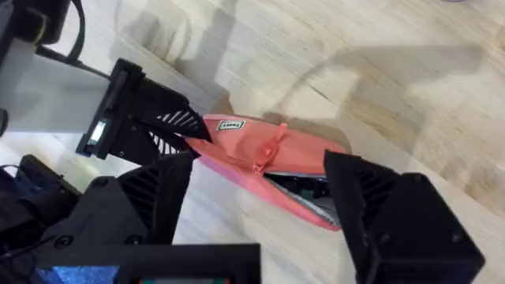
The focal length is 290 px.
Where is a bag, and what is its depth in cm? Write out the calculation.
Position in the image: (267, 156)
Edges: (258, 195), (286, 127)
Apparent span = √((286 − 258)² + (195 − 127)²) = 74 px
Actual span ≈ 8.8 cm
Depth = focal length × actual span ÷ apparent span = 290 × 8.8 ÷ 74 = 34.5 cm
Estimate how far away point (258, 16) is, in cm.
37.7
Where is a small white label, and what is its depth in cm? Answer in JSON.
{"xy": [226, 125], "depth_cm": 37.8}
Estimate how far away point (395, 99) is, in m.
0.356
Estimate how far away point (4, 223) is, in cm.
40.4
